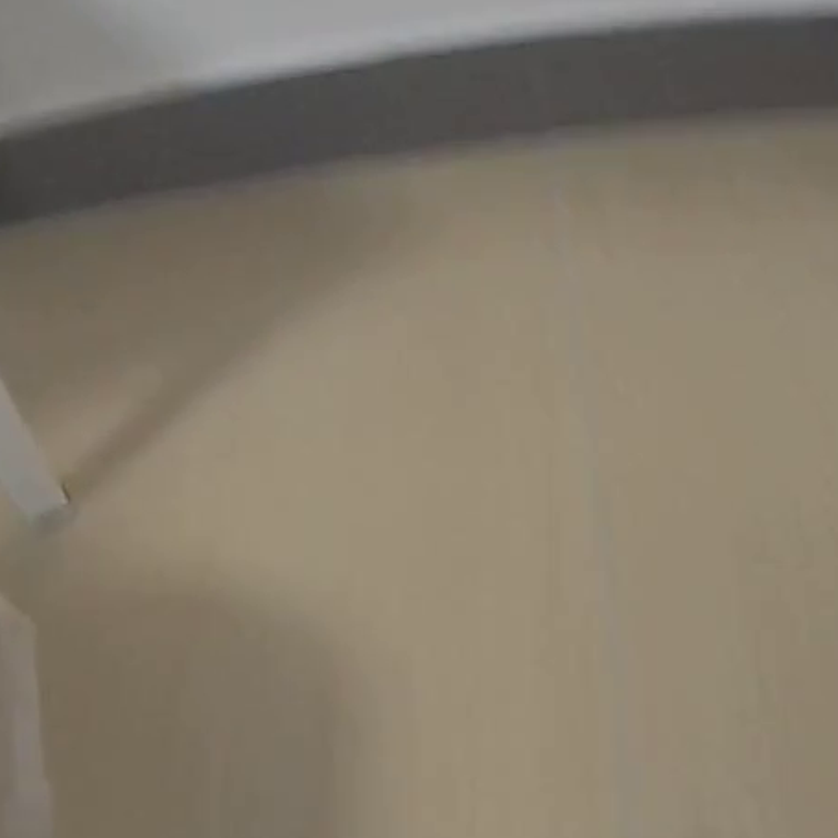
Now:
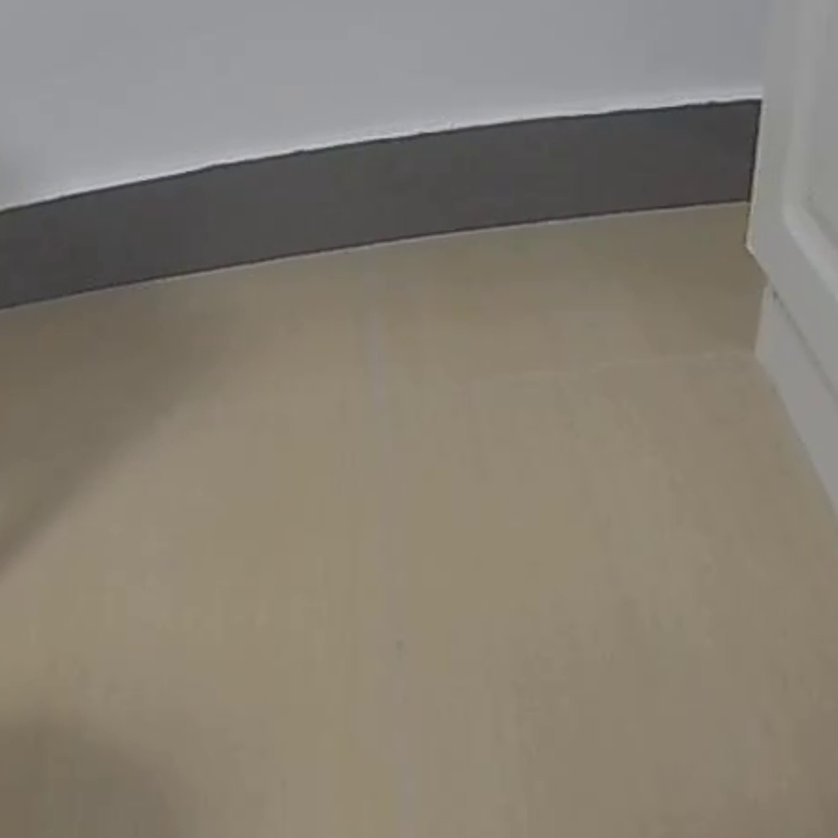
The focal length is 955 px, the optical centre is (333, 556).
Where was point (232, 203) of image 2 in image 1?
[410, 91]
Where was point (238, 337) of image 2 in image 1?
[415, 222]
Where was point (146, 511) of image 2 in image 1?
[320, 378]
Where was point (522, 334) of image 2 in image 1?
[719, 223]
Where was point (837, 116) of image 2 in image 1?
out of view
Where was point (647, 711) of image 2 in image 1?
out of view
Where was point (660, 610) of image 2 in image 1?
out of view
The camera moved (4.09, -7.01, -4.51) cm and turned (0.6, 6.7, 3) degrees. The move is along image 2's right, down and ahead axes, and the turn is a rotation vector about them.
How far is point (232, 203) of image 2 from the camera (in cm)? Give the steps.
Same point in image 1: (410, 91)
Lens distortion: too large to triangulate
Depth ~ 76.0 cm
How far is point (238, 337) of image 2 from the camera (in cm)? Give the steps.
Same point in image 1: (415, 222)
Lens distortion: too large to triangulate
Depth ~ 72.7 cm
